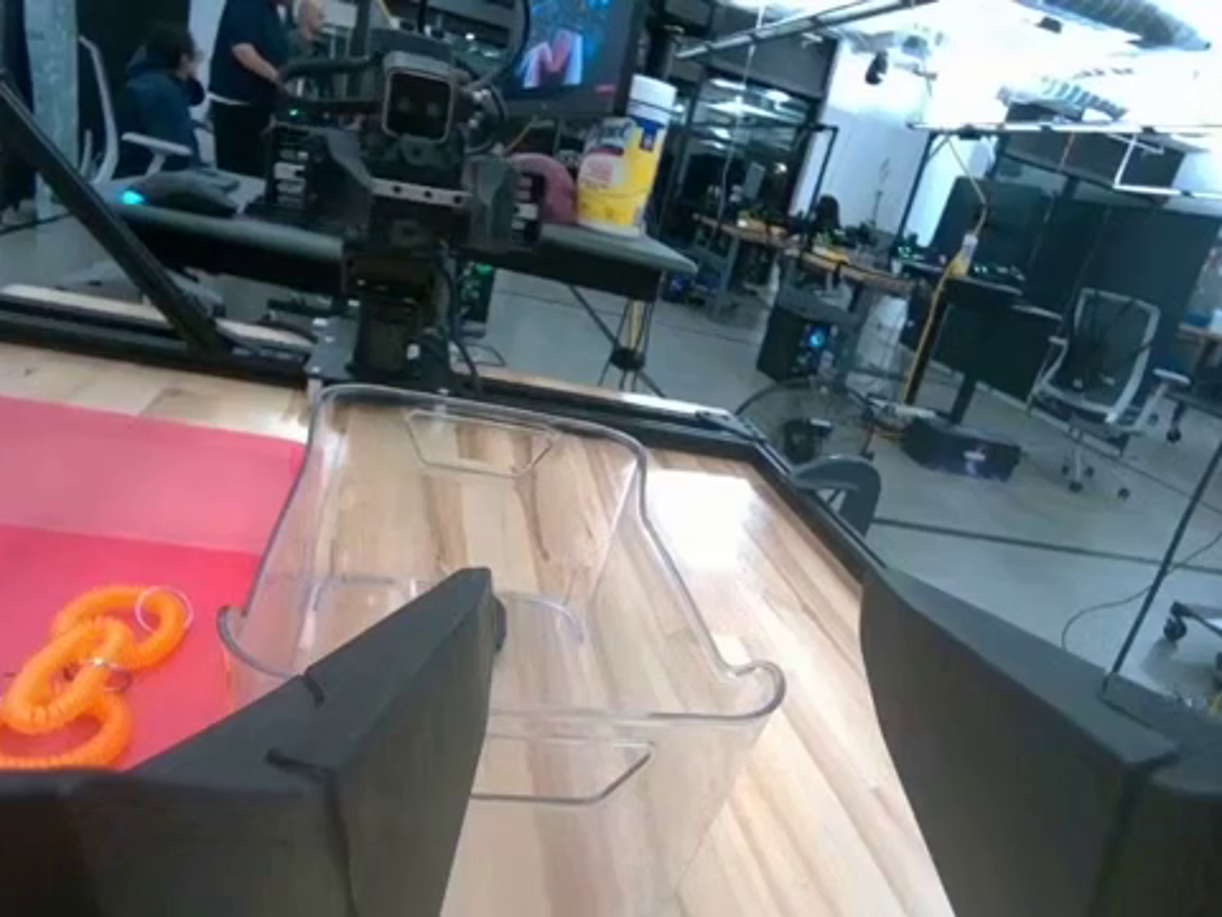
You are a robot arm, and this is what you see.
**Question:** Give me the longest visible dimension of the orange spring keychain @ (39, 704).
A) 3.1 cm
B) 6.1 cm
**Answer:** B

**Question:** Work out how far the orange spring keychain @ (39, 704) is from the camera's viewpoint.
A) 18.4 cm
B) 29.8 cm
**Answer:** B

